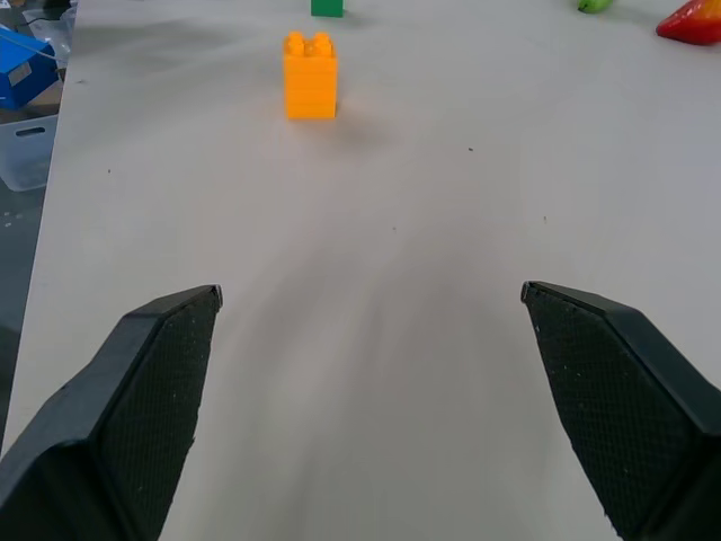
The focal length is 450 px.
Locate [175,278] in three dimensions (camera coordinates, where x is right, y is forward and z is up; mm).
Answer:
(-70, 176, -4)

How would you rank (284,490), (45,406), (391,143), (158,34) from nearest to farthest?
1. (45,406)
2. (284,490)
3. (391,143)
4. (158,34)

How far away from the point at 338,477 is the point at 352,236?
10.5 cm

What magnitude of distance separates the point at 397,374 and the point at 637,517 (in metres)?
0.090

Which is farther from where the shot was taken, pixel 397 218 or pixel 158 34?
pixel 158 34

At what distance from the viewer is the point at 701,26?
437 mm

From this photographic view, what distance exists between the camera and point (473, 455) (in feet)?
0.406

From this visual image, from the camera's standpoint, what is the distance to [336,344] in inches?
6.25

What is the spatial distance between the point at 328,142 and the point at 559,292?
0.195 meters

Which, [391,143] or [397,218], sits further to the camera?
[391,143]

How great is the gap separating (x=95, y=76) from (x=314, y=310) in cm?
26.2

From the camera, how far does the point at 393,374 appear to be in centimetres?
15.1

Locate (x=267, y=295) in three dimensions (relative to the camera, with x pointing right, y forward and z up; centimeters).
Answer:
(-3.3, 17.3, -1.1)

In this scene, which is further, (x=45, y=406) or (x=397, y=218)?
(x=397, y=218)

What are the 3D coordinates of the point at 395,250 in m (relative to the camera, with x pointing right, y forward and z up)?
(0.019, 0.195, 0.008)

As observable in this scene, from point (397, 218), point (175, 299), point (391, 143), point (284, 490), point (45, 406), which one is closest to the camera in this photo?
point (45, 406)

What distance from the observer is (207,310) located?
96 millimetres

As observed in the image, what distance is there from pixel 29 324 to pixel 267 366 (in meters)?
0.089

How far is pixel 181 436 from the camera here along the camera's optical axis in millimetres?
77

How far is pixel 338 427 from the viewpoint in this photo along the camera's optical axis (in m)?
0.137

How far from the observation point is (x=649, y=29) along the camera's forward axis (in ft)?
1.564

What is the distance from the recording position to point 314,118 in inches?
10.86
